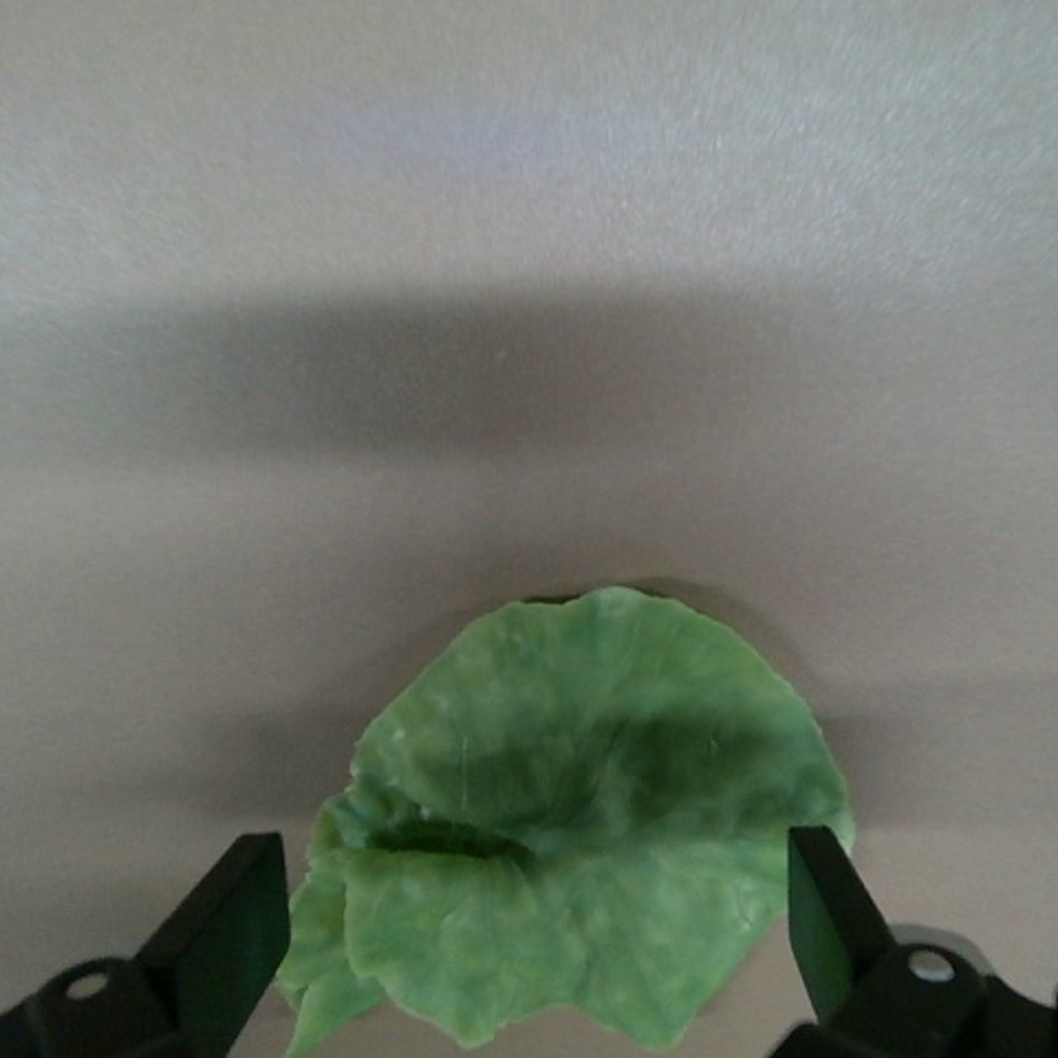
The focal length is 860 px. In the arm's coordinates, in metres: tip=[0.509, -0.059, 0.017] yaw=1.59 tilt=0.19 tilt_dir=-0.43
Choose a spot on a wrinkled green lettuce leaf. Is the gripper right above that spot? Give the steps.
Wrinkled green lettuce leaf: at (576, 871)
Spot straight below the gripper: (552, 784)
Gap right in the image ≈ 0.006 m
Gap up in the image ≈ -0.022 m
Image right, in the arm's axes = (cos(yaw), sin(yaw)) = (cos(1.59), sin(1.59)) = (-0.019, 1.000)
Image up, in the arm's axes = (-sin(yaw), cos(yaw)) = (-1.000, -0.019)
Move = gap right · image right + gap up · image up = 0.006 · (-0.019, 1.000) + (-0.022) · (-1.000, -0.019) = (0.022, 0.006) m
Target = tip + move = (0.509, -0.059) + (0.022, 0.006) = (0.531, -0.053) m
Distance to move = √(0.022² + 0.006²) = 0.023 m
Lined up (within 0.02 m)? 0.023 ≥ 0.02, so no
